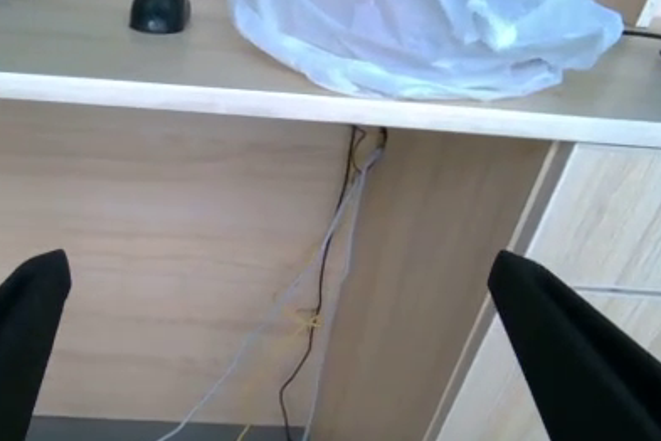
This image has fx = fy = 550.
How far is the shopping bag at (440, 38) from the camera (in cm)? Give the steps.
Physical size ≈ 23.8 cm
Endpoints: (244, 38), (619, 38)
Apparent size = 619 − 244 = 375 px
Distance = focal length × physical size ÷ apparent size = 550 × 23.8 ÷ 375 = 34.9 cm
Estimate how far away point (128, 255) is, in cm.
96.5
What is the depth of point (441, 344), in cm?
57.1
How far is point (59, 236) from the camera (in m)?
0.94
